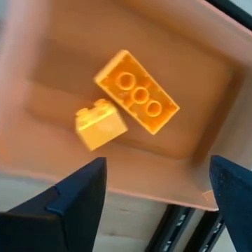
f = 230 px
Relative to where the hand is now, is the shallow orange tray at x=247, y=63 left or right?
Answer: right
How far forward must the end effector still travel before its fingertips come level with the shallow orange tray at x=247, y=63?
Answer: ~0.111 meters
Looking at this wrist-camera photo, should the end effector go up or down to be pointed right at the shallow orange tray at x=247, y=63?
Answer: up
